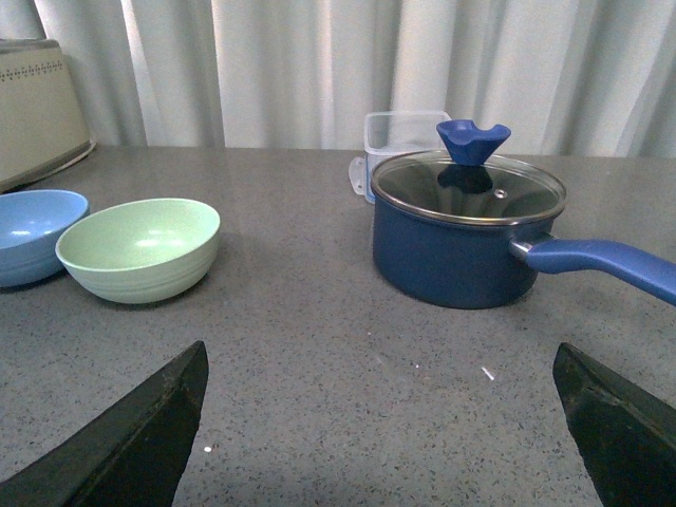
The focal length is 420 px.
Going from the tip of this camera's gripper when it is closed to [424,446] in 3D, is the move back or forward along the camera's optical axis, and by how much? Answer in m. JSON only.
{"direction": "forward", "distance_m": 0.154}

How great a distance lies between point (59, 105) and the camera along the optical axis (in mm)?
684

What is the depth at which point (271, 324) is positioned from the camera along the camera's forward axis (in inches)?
13.81

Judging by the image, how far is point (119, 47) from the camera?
2.383ft

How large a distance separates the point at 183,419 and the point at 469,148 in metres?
0.327

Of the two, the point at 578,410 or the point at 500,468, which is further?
the point at 500,468

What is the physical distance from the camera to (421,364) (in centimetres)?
31.2

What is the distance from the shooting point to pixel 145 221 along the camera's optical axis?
433 mm

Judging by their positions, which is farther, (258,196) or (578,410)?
(258,196)

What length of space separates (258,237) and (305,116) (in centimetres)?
37.1

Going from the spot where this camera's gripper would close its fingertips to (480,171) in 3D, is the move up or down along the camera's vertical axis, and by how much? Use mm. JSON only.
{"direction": "up", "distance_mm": 100}

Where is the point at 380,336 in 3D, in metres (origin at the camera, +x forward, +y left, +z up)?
(0.339, -0.034, -0.063)

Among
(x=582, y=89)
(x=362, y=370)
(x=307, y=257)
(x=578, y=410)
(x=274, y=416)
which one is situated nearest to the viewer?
(x=578, y=410)

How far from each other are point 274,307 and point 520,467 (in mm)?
221

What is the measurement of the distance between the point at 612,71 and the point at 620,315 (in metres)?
0.535

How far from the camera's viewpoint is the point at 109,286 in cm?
32.9

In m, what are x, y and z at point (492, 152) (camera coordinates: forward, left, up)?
(0.359, -0.132, 0.091)

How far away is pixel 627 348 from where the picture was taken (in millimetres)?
328

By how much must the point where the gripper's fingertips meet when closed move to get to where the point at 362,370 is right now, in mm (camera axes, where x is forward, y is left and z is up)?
(207, -10, -59)

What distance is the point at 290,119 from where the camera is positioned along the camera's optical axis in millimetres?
780

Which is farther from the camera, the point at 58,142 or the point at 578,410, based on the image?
the point at 58,142

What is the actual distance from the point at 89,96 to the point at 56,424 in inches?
27.33

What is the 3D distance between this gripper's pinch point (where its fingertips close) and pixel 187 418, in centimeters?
4.3

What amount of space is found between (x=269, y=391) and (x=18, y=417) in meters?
0.163

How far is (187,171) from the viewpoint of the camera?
67.5 centimetres

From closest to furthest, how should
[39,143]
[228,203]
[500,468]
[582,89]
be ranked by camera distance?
1. [500,468]
2. [228,203]
3. [39,143]
4. [582,89]

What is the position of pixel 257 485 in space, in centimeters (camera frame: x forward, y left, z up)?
(23.4, 4.5, -12.7)
